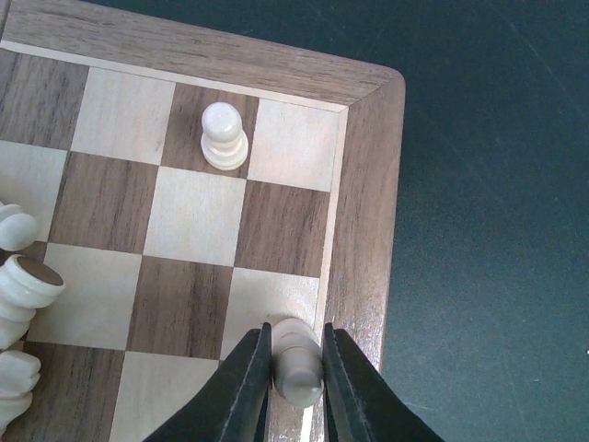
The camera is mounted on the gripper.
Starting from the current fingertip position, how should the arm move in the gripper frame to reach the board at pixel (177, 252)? left: 4.0 cm, up: 1.1 cm, forward: 3.1 cm
